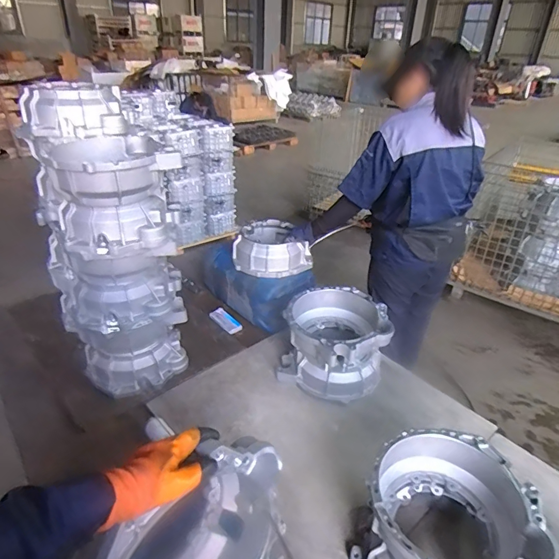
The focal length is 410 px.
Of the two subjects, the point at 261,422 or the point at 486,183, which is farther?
the point at 486,183

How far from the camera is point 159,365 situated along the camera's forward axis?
1.386 m

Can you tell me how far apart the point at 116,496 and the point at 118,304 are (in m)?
0.896

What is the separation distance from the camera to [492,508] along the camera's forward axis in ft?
2.926

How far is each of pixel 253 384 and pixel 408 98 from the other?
1082 millimetres

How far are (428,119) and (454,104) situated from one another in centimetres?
8.9

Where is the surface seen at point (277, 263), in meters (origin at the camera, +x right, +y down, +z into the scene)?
(-0.007, -0.063, 1.588)

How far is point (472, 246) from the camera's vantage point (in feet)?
7.918

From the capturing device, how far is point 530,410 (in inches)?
72.15

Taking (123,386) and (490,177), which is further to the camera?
(490,177)

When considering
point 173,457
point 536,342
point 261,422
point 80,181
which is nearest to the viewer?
point 173,457

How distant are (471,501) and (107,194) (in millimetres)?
1176

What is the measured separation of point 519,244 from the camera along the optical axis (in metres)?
2.210

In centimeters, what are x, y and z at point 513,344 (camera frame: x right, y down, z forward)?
(127.9, 35.8, 223.5)

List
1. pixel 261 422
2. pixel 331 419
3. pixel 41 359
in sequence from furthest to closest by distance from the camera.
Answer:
pixel 41 359
pixel 331 419
pixel 261 422

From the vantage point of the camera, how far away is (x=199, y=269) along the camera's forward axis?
6.977 feet

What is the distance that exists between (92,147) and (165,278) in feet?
1.548

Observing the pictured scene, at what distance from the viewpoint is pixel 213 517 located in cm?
74.6

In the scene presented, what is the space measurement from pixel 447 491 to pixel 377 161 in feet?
3.052

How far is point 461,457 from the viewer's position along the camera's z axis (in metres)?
0.929

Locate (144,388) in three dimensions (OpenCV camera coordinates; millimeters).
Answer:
(-443, 360, 1344)

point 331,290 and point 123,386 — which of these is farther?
point 331,290

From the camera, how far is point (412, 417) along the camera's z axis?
4.472 feet
